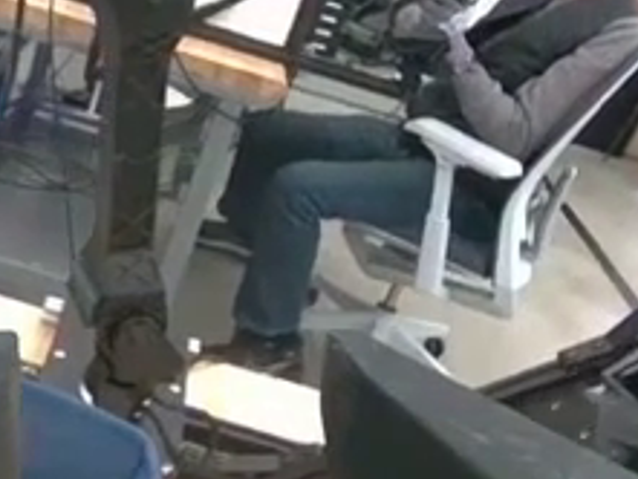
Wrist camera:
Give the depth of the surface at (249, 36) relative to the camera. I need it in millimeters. Looks like 2018 mm.
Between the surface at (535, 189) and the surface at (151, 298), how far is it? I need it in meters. Just about 1.479 m.
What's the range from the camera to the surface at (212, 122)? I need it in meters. It's 2.075 m away.
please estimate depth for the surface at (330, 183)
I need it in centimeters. It's roughly 206.9 cm from the lens.
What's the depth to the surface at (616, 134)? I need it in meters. 5.168 m from the camera.
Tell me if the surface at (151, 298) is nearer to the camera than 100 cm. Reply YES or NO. YES
